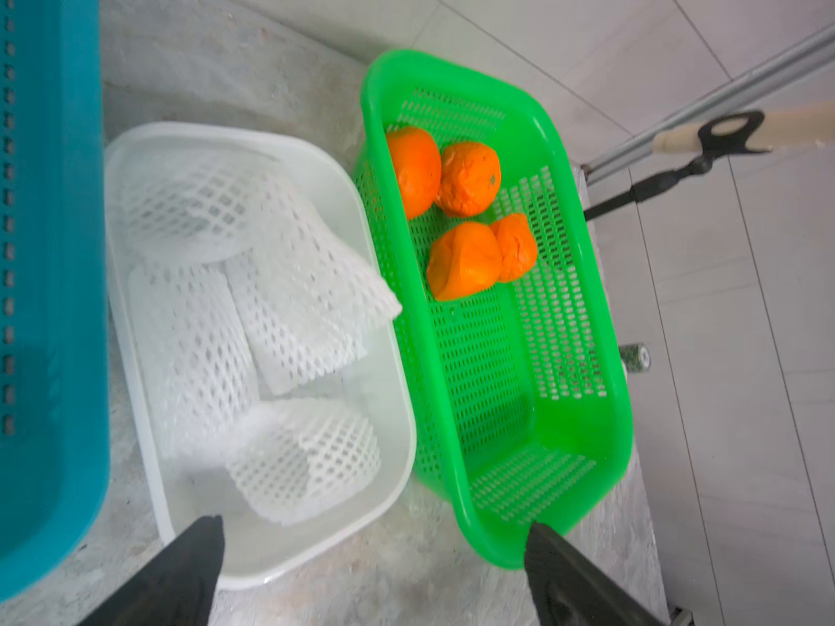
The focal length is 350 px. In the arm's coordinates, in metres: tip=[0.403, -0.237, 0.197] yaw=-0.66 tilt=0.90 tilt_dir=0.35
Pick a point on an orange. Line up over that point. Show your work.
Orange: pixel (412, 144)
Where the gripper would land: (257, 478)
Offset right in the picture ~ 0.100 m
Offset up in the picture ~ 0.235 m
Picture right, in the arm's axes = (cos(yaw), sin(yaw)) = (cos(-0.66), sin(-0.66)) = (0.790, -0.613)
Picture up, in the arm's axes = (-sin(yaw), cos(yaw)) = (0.613, 0.790)
Move = offset right * picture right + offset up * picture up = 0.100 * (0.790, -0.613) + 0.235 * (0.613, 0.790) = (0.223, 0.124) m
New position = tip + move = (0.403, -0.237) + (0.223, 0.124) = (0.626, -0.113) m
Distance to move = sqrt(0.223**2 + 0.124**2) = 0.255 m
Lined up before moving (within 0.02 m)? 0.255 >= 0.02, so no
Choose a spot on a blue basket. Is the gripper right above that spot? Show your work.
Blue basket: pixel (2, 363)
Where the gripper would land: (257, 478)
Offset right in the picture ~ -0.123 m
Offset up in the picture ~ 0.057 m
Picture right, in the arm's axes = (cos(yaw), sin(yaw)) = (cos(-0.66), sin(-0.66)) = (0.790, -0.613)
Picture up, in the arm's axes = (-sin(yaw), cos(yaw)) = (0.613, 0.790)
Move = offset right * picture right + offset up * picture up = -0.123 * (0.790, -0.613) + 0.057 * (0.613, 0.790) = (-0.062, 0.120) m
New position = tip + move = (0.403, -0.237) + (-0.062, 0.120) = (0.341, -0.117) m
Distance to move = sqrt((-0.062)**2 + 0.120**2) = 0.135 m
Lined up (within 0.02 m)? 0.135 >= 0.02, so no
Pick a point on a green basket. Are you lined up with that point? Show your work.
Green basket: pixel (513, 370)
Where the gripper would land: (257, 478)
Offset right in the picture ~ 0.306 m
Offset up in the picture ~ 0.085 m
Picture right, in the arm's axes = (cos(yaw), sin(yaw)) = (cos(-0.66), sin(-0.66)) = (0.790, -0.613)
Picture up, in the arm's axes = (-sin(yaw), cos(yaw)) = (0.613, 0.790)
Move = offset right * picture right + offset up * picture up = 0.306 * (0.790, -0.613) + 0.085 * (0.613, 0.790) = (0.294, -0.120) m
New position = tip + move = (0.403, -0.237) + (0.294, -0.120) = (0.697, -0.357) m
Distance to move = sqrt(0.294**2 + (-0.120)**2) = 0.318 m
Lined up (within 0.02 m)? 0.318 >= 0.02, so no
